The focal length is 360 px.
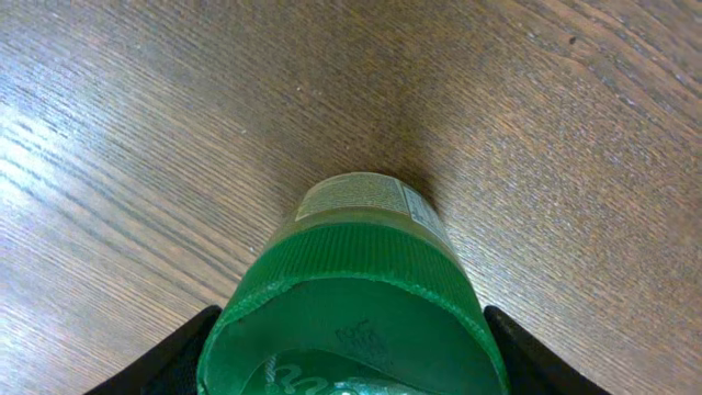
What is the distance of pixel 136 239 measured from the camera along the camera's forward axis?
0.164 meters

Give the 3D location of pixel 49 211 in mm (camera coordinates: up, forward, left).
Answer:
(-7, 164, 138)

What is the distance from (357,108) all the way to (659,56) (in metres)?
0.108

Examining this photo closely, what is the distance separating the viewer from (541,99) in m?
0.132

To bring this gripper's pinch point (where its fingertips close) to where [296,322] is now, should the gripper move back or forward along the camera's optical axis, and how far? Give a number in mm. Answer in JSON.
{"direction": "back", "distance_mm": 23}

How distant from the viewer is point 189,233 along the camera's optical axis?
160mm

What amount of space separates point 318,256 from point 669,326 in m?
0.170

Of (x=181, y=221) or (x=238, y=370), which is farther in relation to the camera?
(x=181, y=221)

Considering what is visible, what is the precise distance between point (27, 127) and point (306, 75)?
125 millimetres

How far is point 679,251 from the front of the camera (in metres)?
0.143

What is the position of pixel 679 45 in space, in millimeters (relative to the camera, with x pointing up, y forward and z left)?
(52, 123, -115)

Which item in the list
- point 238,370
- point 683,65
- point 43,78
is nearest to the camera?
point 238,370

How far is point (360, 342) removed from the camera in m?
0.072

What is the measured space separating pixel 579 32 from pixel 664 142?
53mm

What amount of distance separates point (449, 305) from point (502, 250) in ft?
0.304

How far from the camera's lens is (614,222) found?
5.58 inches

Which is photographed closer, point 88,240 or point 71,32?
point 71,32

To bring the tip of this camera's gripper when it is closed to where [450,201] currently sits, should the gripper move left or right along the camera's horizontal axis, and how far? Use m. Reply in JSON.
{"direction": "right", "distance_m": 0.042}

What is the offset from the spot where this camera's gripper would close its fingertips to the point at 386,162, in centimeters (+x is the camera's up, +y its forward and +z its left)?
(4.8, 4.9, -1.6)

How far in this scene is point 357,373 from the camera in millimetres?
75

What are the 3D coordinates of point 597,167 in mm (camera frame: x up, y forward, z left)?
(11, 136, -96)

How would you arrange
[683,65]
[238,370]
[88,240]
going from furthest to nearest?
[88,240] → [683,65] → [238,370]

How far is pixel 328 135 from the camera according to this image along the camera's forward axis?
0.467 ft

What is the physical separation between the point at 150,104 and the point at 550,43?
0.155m

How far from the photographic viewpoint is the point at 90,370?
0.189 m

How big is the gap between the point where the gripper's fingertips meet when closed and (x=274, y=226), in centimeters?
7.2
